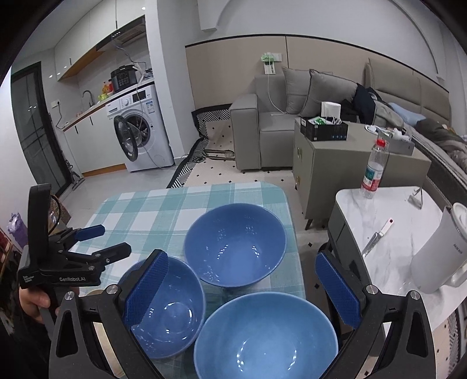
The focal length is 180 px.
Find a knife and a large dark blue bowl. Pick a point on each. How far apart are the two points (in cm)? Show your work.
Knife: at (378, 234), depth ~ 42.0 cm
Large dark blue bowl: at (235, 244), depth ~ 34.8 cm
Difference across the image ~ 42.7 cm
Depth difference = 42.0 - 34.8 = 7.2 cm
Total distance = sqrt(difference across the image**2 + depth difference**2) = sqrt(42.7**2 + 7.2**2) = 43.3 cm
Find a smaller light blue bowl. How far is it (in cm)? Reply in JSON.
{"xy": [261, 334], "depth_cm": 21.4}
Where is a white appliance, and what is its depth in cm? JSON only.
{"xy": [137, 109], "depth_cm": 123.4}
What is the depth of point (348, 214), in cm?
51.0
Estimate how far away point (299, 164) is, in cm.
91.3
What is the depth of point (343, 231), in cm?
51.5
